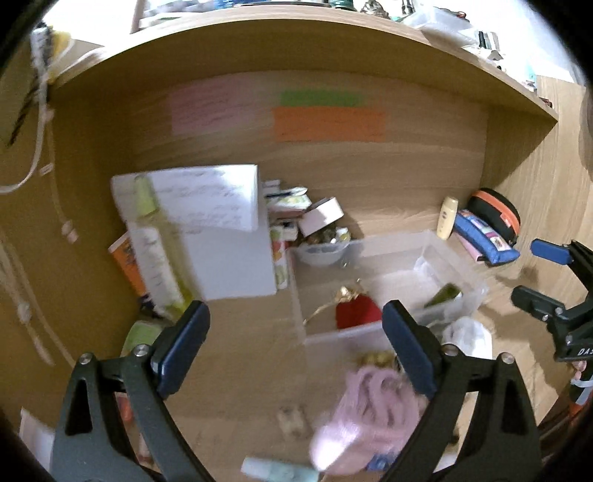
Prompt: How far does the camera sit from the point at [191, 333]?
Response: Roughly 8.6 cm.

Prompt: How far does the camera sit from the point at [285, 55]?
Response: Roughly 22.2 cm.

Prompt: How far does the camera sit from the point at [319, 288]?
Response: Roughly 36.4 cm.

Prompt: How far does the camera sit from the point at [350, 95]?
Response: Roughly 33.2 cm.

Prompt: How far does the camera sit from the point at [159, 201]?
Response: Roughly 23.6 cm.

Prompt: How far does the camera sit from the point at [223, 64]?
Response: Roughly 23.1 cm.

